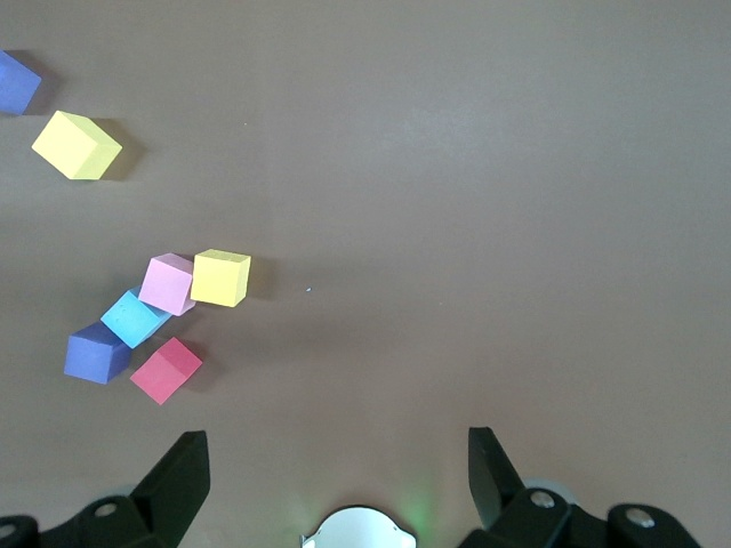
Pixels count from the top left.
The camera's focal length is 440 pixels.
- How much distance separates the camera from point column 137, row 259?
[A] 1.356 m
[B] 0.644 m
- [B] 0.644 m
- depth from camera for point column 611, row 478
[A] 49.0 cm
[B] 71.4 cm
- [B] 71.4 cm
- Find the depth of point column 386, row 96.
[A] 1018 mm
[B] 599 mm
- [B] 599 mm
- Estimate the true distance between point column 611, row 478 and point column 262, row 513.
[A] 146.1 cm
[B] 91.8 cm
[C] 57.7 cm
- [C] 57.7 cm
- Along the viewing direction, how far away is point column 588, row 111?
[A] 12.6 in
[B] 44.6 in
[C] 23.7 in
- [C] 23.7 in
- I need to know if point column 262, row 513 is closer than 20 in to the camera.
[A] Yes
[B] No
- [B] No
